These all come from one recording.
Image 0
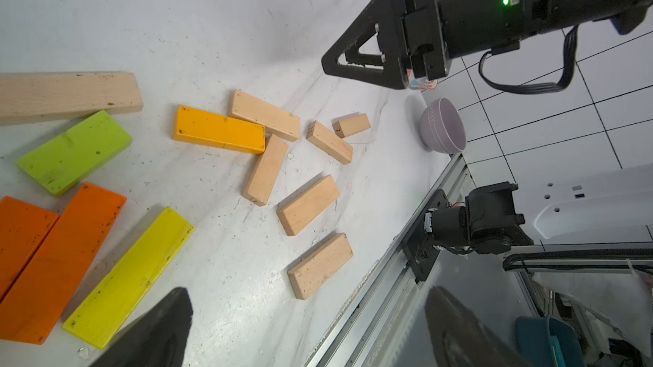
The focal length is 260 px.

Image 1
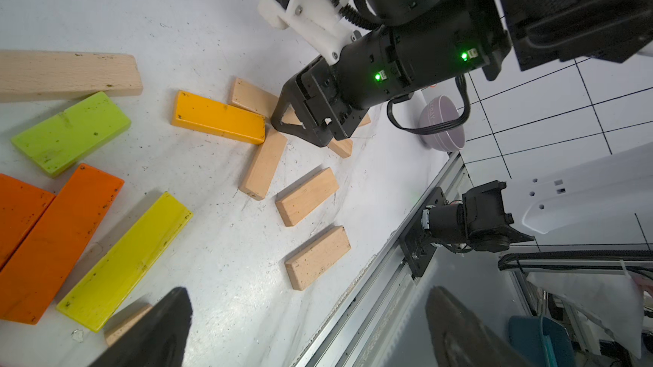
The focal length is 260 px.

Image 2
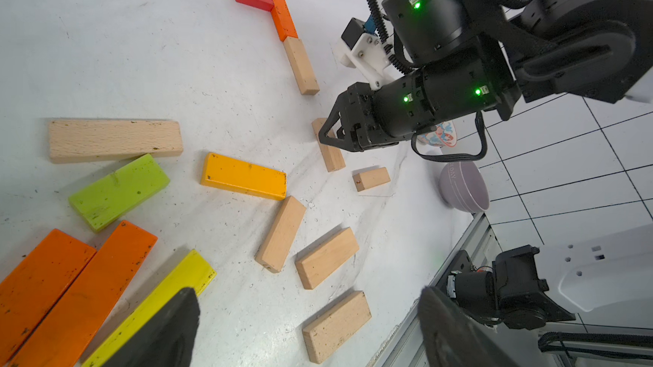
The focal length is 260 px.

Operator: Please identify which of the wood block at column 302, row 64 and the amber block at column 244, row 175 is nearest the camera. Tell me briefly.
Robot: The nearer one is the amber block.
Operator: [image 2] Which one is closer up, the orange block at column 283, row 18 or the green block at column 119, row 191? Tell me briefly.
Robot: Should be the green block.
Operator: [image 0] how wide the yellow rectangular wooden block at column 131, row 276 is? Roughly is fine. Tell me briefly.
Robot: Looks like 29 mm.
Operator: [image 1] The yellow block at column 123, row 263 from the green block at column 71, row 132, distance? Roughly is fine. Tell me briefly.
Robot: approx 93 mm
